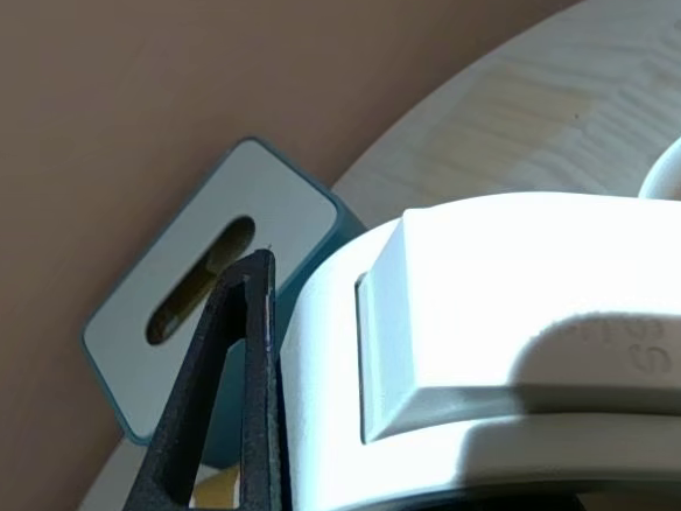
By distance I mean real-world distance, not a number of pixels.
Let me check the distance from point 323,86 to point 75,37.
16.5 centimetres

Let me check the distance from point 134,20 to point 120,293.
15.3 centimetres

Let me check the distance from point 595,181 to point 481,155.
8.0 centimetres

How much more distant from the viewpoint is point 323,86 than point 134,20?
9.3 centimetres

